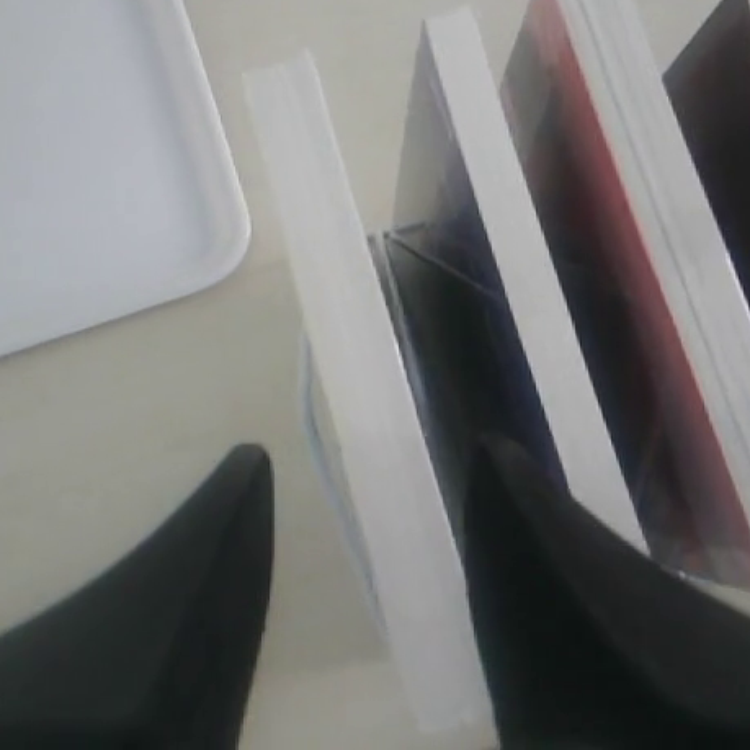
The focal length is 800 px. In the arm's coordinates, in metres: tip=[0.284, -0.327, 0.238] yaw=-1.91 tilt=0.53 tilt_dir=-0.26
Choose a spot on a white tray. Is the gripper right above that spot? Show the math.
White tray: at (48, 193)
Spot straight below the gripper: (387, 514)
Gap right in the image ≈ -0.175 m
Gap up in the image ≈ 0.142 m
Image right, in the arm's axes = (cos(yaw), sin(yaw)) = (cos(-1.91), sin(-1.91)) = (-0.333, -0.943)
Image up, in the arm's axes = (-sin(yaw), cos(yaw)) = (0.943, -0.333)
Move = gap right * image right + gap up * image up = -0.175 * (-0.333, -0.943) + 0.142 * (0.943, -0.333) = (0.192, 0.118) m
Target = tip + move = (0.284, -0.327) + (0.192, 0.118) = (0.476, -0.209) m
Distance to move = sqrt(0.192^2 + 0.118^2) = 0.225 m
Lined up (within 0.02 m)? 0.225 >= 0.02, so no
